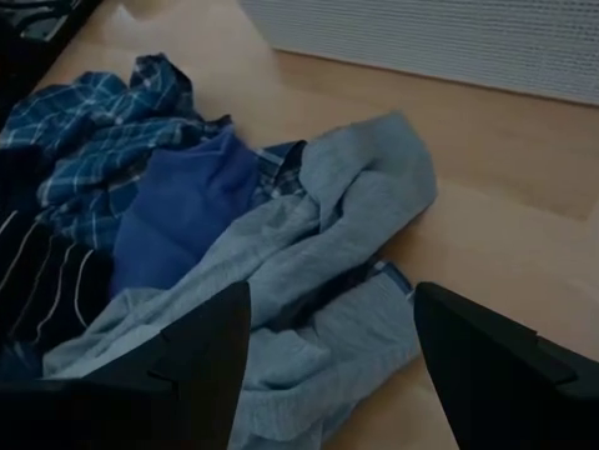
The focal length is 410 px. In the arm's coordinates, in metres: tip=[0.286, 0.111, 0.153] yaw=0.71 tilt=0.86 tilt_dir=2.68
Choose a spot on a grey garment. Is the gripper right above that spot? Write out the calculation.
Grey garment: pixel (313, 233)
Spot straight below the gripper: (410, 348)
Gap right in the image: about -0.050 m
Gap up in the image: about 0.072 m
Image right, in the arm's axes = (cos(yaw), sin(yaw)) = (cos(0.71), sin(0.71)) = (0.758, 0.652)
Image up, in the arm's axes = (-sin(yaw), cos(yaw)) = (-0.652, 0.758)
Move = gap right * image right + gap up * image up = -0.050 * (0.758, 0.652) + 0.072 * (-0.652, 0.758) = (-0.085, 0.022) m
Goal = tip + move = (0.286, 0.111) + (-0.085, 0.022) = (0.201, 0.133) m
Length of the move = sqrt((-0.085)^2 + 0.022^2) = 0.088 m
Lined up (within 0.02 m)? 0.088 >= 0.02, so no
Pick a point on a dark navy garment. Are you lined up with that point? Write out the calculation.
Dark navy garment: pixel (197, 185)
Spot straight below the gripper: (410, 348)
Gap right in the image: about -0.142 m
Gap up in the image: about 0.125 m
Image right, in the arm's axes = (cos(yaw), sin(yaw)) = (cos(0.71), sin(0.71)) = (0.758, 0.652)
Image up, in the arm's axes = (-sin(yaw), cos(yaw)) = (-0.652, 0.758)
Move = gap right * image right + gap up * image up = -0.142 * (0.758, 0.652) + 0.125 * (-0.652, 0.758) = (-0.189, 0.002) m
Goal = tip + move = (0.286, 0.111) + (-0.189, 0.002) = (0.097, 0.113) m
Length of the move = sqrt((-0.189)^2 + 0.002^2) = 0.189 m
Lined up (within 0.02 m)? 0.189 >= 0.02, so no
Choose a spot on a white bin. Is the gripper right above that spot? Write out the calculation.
White bin: pixel (597, 51)
Spot straight below the gripper: (410, 348)
Gap right in the image: about 0.123 m
Gap up in the image: about 0.158 m
Image right, in the arm's axes = (cos(yaw), sin(yaw)) = (cos(0.71), sin(0.71)) = (0.758, 0.652)
Image up, in the arm's axes = (-sin(yaw), cos(yaw)) = (-0.652, 0.758)
Move = gap right * image right + gap up * image up = 0.123 * (0.758, 0.652) + 0.158 * (-0.652, 0.758) = (-0.010, 0.200) m
Goal = tip + move = (0.286, 0.111) + (-0.010, 0.200) = (0.276, 0.311) m
Length of the move = sqrt((-0.010)^2 + 0.200^2) = 0.200 m
Lined up (within 0.02 m)? 0.200 >= 0.02, so no
